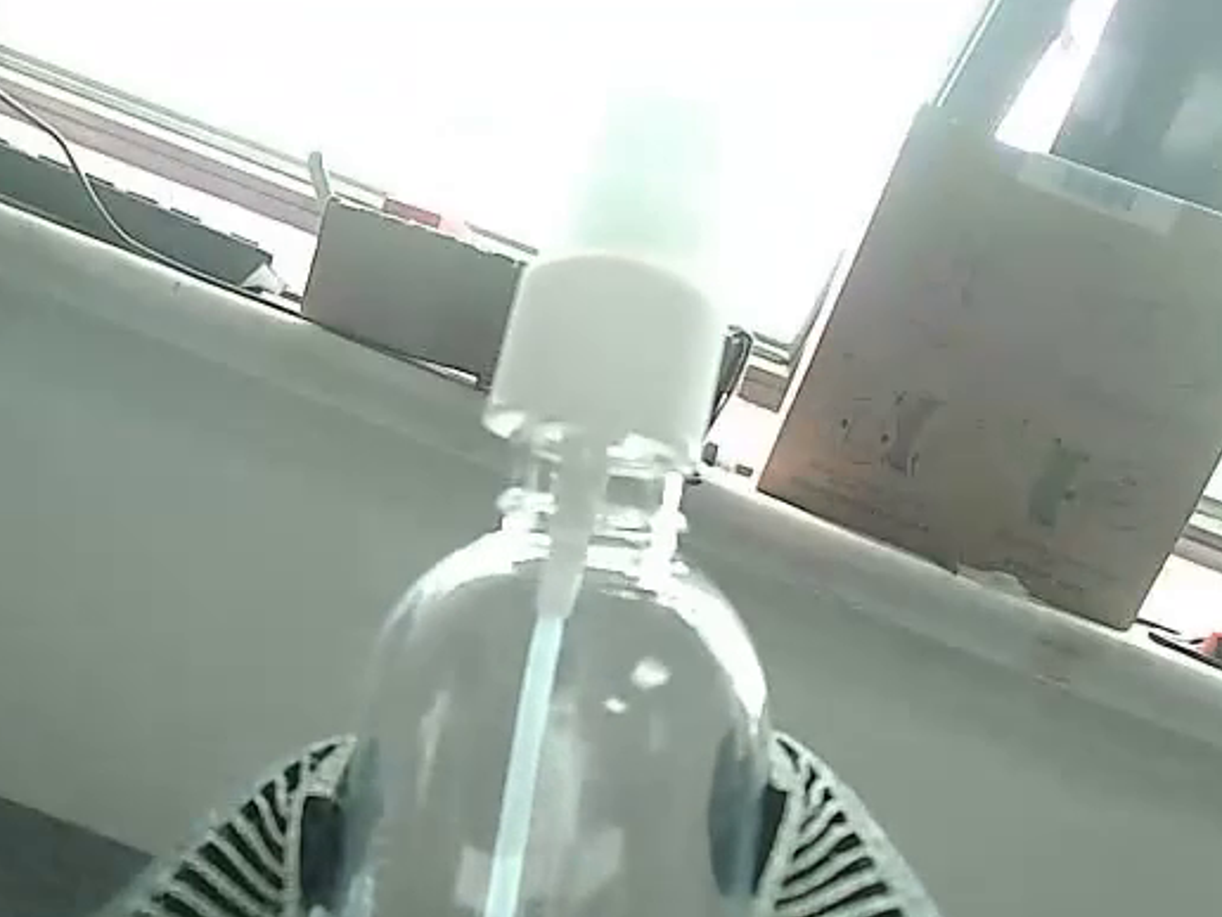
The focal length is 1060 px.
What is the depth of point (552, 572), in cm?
12.4
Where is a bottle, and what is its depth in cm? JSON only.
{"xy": [552, 787], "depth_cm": 12.0}
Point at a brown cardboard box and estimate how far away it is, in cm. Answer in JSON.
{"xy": [1017, 404], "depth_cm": 46.8}
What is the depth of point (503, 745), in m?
0.121
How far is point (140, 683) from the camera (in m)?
0.521
